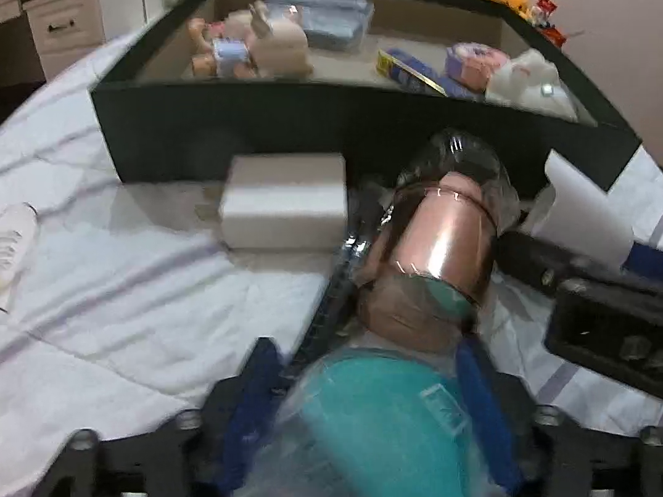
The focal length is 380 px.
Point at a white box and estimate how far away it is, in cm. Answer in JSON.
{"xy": [278, 201], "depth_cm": 14.5}
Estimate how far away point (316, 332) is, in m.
0.122
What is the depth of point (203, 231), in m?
0.153
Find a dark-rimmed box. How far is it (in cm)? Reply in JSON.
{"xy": [168, 126], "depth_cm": 14.4}
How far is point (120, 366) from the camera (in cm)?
11.0
